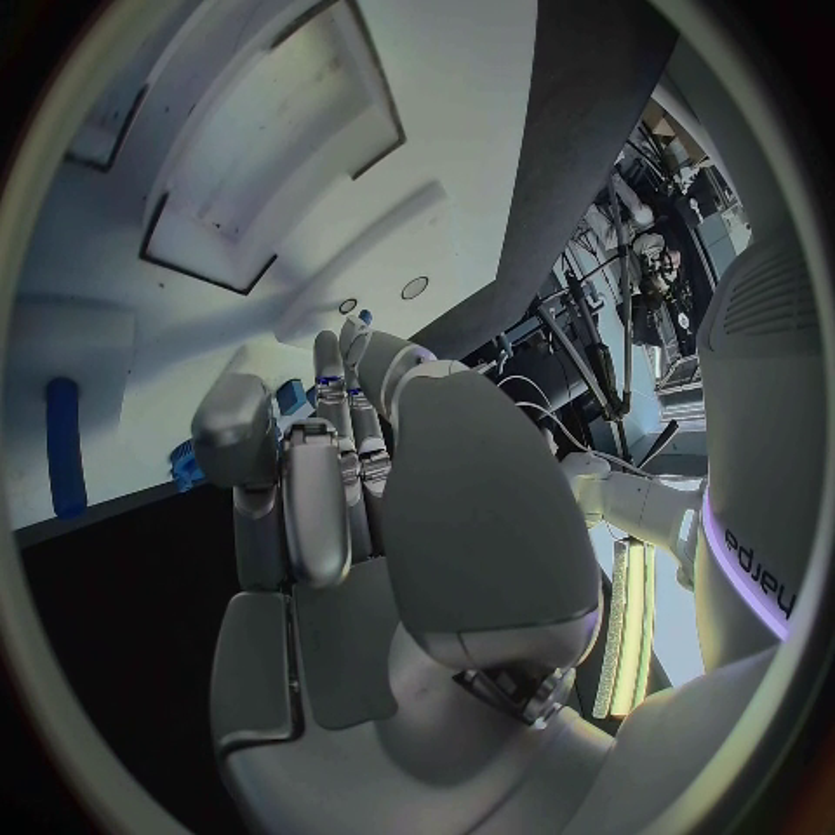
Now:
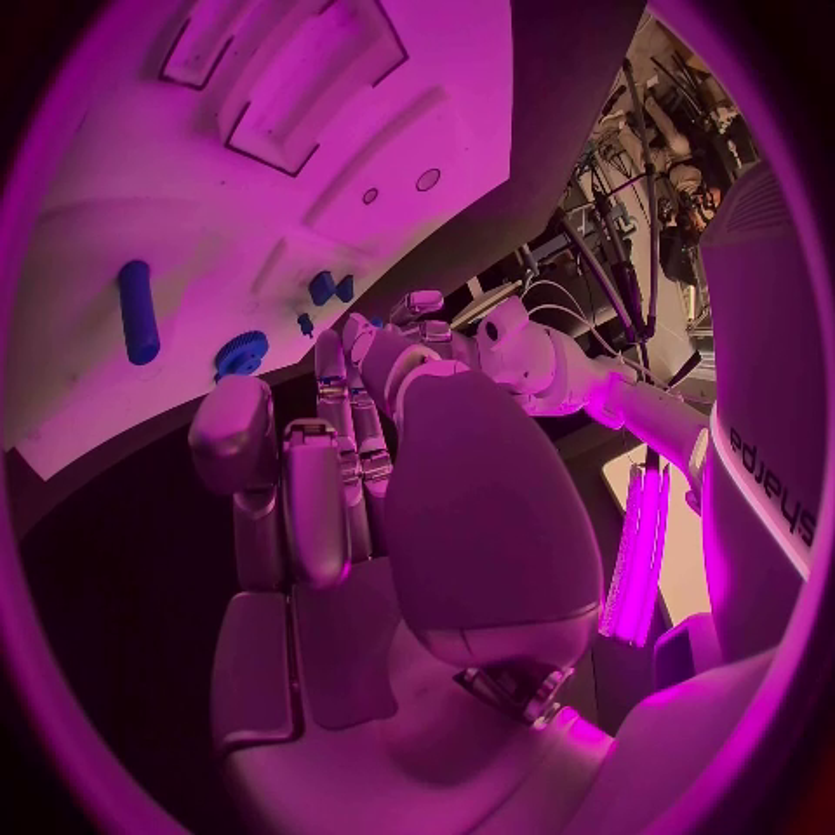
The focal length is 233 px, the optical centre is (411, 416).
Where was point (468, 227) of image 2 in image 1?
[450, 325]
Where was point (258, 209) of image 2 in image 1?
[210, 317]
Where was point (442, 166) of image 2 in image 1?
[431, 273]
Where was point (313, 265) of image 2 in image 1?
[281, 373]
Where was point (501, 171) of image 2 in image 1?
[489, 273]
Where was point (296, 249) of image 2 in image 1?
[260, 358]
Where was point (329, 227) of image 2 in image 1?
[298, 336]
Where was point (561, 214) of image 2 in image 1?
[537, 303]
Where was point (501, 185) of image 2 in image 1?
[487, 286]
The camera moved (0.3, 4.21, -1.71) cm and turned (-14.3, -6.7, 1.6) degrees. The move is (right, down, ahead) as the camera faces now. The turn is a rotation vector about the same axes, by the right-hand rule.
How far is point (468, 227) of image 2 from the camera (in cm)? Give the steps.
Same point in image 1: (450, 325)
Lens distortion: too large to triangulate
Depth by eye ≈ 29.7 cm
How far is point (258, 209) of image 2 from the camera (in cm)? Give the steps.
Same point in image 1: (210, 317)
Lens distortion: too large to triangulate
Depth by eye ≈ 9.9 cm
